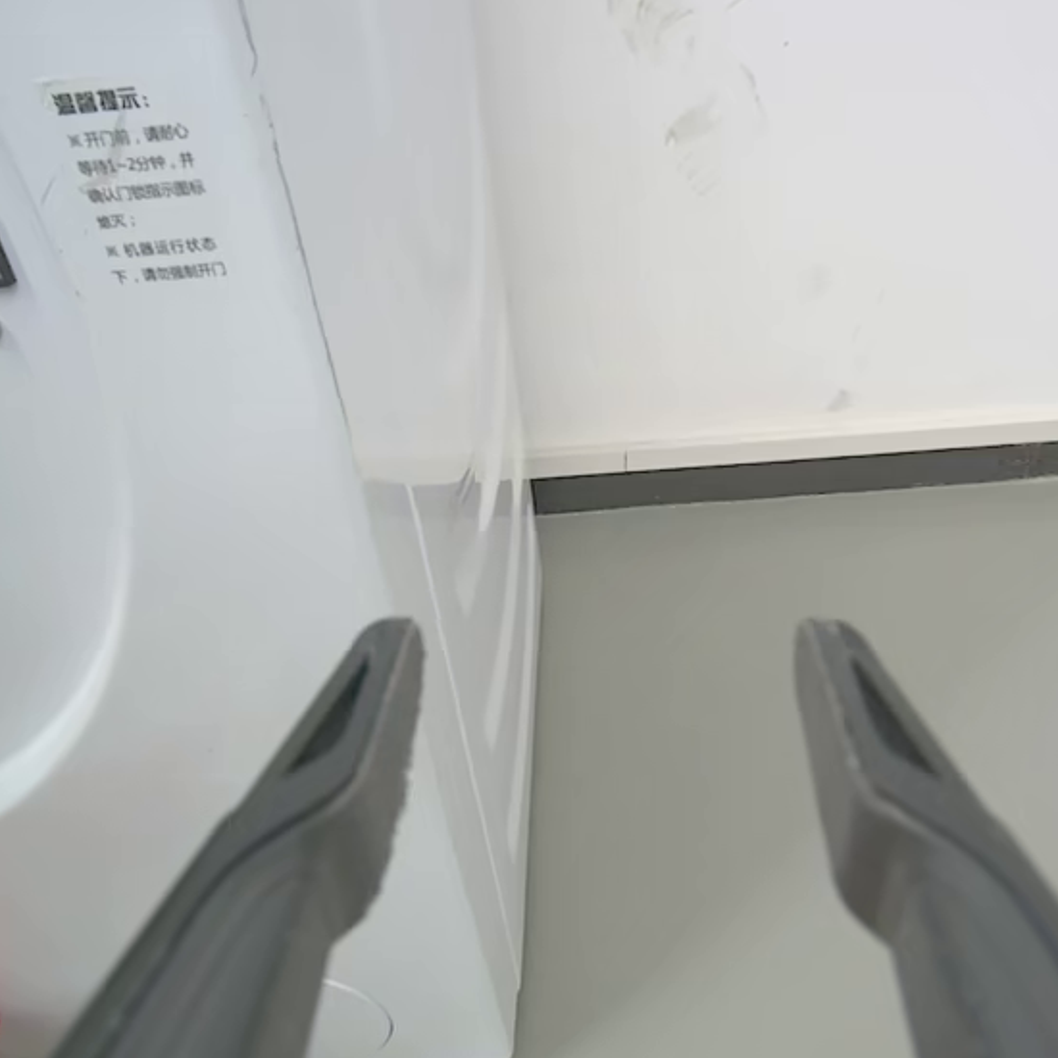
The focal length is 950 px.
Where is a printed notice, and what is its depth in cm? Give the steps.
Position in the image: (131, 174)
Endpoints: (117, 81), (153, 287)
Apparent size = √((153 - 117)² + (287 - 81)²) = 209 px
True size ≈ 4.9 cm
Depth = focal length × true size / apparent size = 950 × 4.9 / 209 = 22.3 cm
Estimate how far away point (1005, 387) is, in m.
0.92
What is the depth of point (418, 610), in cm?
35.2
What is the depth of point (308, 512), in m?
0.29
